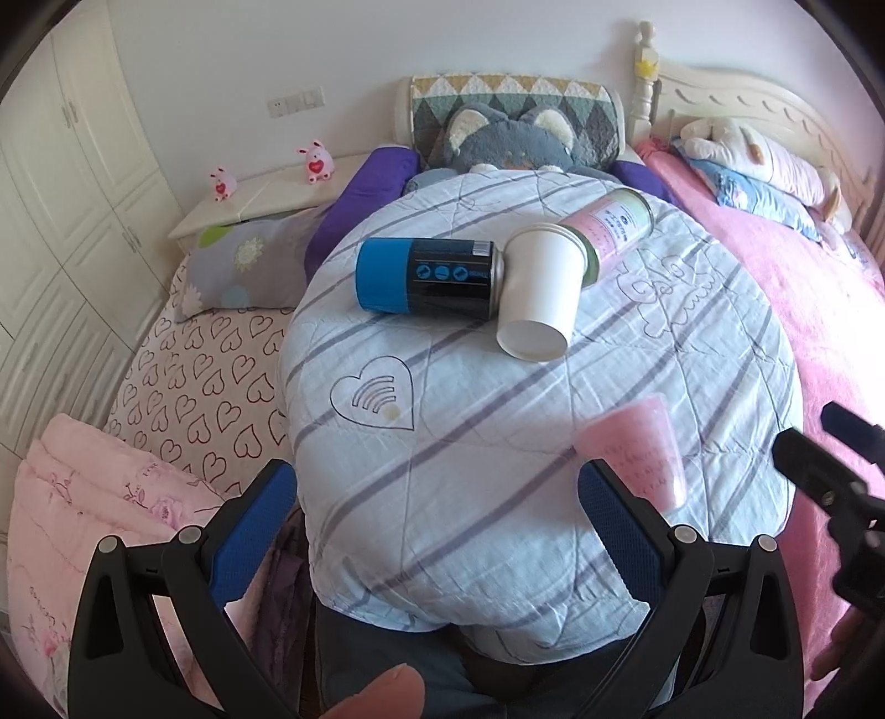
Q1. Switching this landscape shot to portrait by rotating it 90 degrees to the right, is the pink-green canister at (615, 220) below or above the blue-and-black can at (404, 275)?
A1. below

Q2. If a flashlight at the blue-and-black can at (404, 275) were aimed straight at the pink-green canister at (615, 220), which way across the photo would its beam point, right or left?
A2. right

